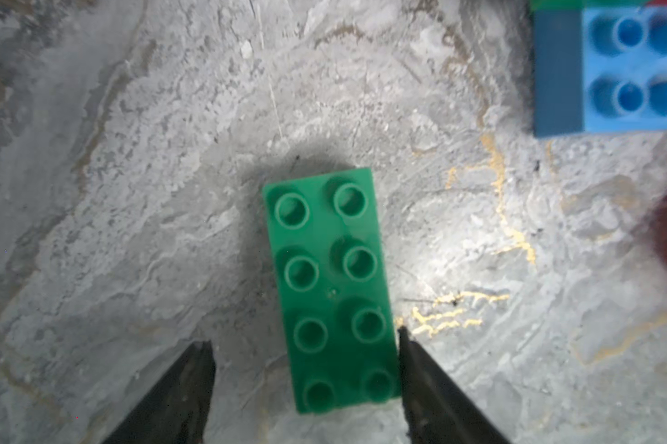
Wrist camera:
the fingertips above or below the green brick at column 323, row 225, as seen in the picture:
below
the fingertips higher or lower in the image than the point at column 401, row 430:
higher
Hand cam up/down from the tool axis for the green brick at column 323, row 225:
up
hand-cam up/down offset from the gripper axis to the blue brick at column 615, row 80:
0.074 meters up
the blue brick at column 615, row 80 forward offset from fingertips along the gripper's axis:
0.028 meters
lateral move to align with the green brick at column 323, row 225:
0.005 meters right
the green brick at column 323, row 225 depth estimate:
0.084 meters
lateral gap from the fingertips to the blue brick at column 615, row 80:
0.088 meters right
